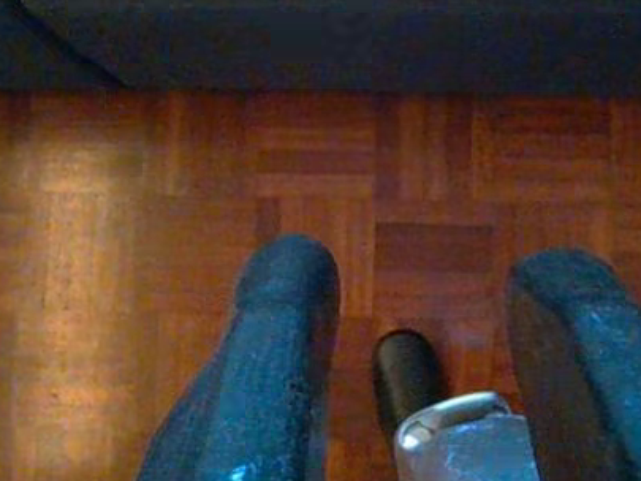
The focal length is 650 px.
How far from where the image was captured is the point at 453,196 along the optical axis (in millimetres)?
665

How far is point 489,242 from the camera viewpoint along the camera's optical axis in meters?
0.655

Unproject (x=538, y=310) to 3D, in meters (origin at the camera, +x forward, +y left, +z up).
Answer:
(0.085, -0.030, -0.010)

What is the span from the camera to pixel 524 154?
2.163 feet

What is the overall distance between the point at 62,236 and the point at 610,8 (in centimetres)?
57.3

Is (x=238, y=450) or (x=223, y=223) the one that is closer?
(x=238, y=450)

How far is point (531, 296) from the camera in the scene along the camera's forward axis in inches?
3.50

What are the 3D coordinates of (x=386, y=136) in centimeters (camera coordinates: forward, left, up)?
(67.6, -7.1, 10.9)

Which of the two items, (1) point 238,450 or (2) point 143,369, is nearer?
(1) point 238,450

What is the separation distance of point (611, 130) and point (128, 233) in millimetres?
524

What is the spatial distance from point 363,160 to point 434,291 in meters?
0.158

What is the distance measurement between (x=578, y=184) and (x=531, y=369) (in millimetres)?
620

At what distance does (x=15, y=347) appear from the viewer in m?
0.694

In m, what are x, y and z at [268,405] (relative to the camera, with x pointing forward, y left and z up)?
(0.063, 0.005, -0.016)

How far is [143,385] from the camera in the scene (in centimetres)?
67.9

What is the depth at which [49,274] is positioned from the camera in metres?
0.702

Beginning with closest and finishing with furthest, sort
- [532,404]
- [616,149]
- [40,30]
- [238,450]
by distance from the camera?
[238,450]
[532,404]
[40,30]
[616,149]

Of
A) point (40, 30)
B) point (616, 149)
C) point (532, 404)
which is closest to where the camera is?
point (532, 404)

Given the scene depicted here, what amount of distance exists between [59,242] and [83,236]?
2.7 cm

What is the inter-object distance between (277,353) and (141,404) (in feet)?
2.142

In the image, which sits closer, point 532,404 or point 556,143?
point 532,404

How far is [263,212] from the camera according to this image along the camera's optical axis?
0.683m

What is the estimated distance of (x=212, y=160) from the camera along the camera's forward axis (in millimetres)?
695
